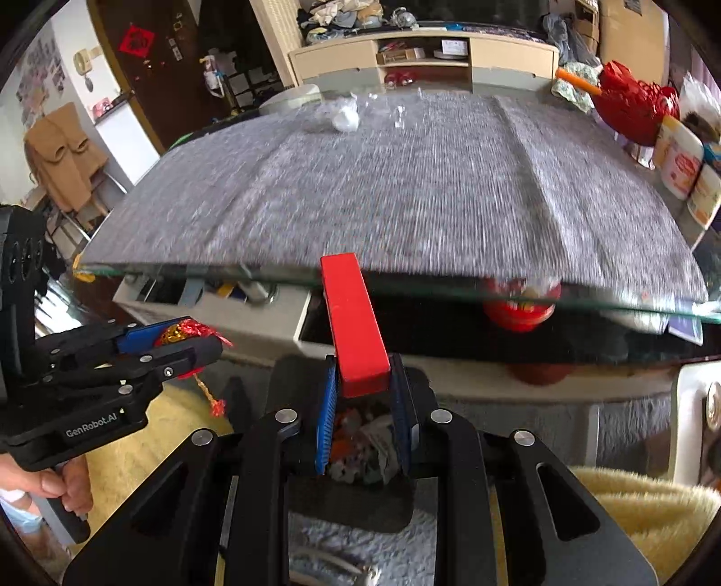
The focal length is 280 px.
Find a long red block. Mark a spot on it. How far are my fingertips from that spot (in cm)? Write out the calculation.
Where the fingertips would meet: pixel (361, 373), depth ≈ 12.9 cm
Long red block: pixel (361, 354), depth ≈ 11.4 cm
Ahead = object depth − fingertip depth = 11.4 − 12.9 = -1.5 cm
Right of the fingertips ≈ 0.0 cm
Down from the fingertips ≈ -1.2 cm
Total distance = √(ahead² + right² + down²) = √((-1.5)² + 0.0² + (-1.2)²) = 1.9 cm
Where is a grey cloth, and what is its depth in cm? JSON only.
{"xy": [449, 184], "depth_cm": 22.1}
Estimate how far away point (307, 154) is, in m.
0.304
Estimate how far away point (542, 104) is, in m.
0.317
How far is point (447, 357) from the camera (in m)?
0.316
